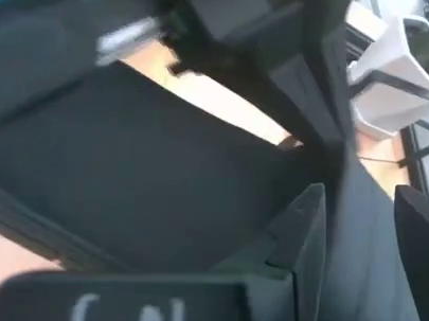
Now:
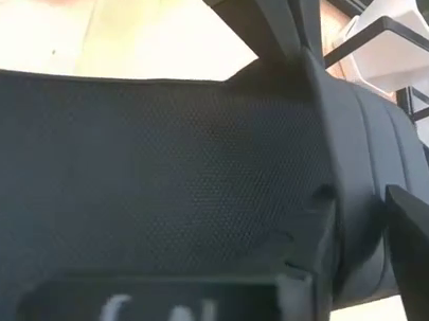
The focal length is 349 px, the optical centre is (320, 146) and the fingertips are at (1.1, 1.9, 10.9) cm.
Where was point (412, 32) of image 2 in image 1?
[403, 81]
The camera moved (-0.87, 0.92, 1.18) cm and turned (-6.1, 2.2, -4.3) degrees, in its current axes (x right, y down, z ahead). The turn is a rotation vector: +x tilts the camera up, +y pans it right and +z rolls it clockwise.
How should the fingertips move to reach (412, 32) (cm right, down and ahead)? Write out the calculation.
Same point in image 1: (403, 81)
Lens distortion: small
Without the rotation = (403, 81) rotated by (6.1, -2.2, 4.3) degrees = (397, 49)
Disparity in y = 49 - 32 = 17 px
Pixels from centre = 49 - 146 = -97 px
Depth = (focal length * move down - pixels from centre * move ahead) / disparity = (349 * 0.92 - (-97) * 1.18) / 17 = (321.08 - (-114.46)) / 17 = 435.54 / 17 = 25.6 cm
Right of the camera = (x - centre x) * depth / focal length = (412 - 320) * 25.6 / 349 = 6.7 cm
Down from the camera = (y - centre y) * depth / focal length = (32 - 146) * 25.6 / 349 = -8.4 cm
Offset = (right, down, depth) - fingertips = (6.7, -8.4, 25.6) - (1.1, 1.9, 10.9) = (5.6, -10.3, 14.7) cm
Between the fingers? no
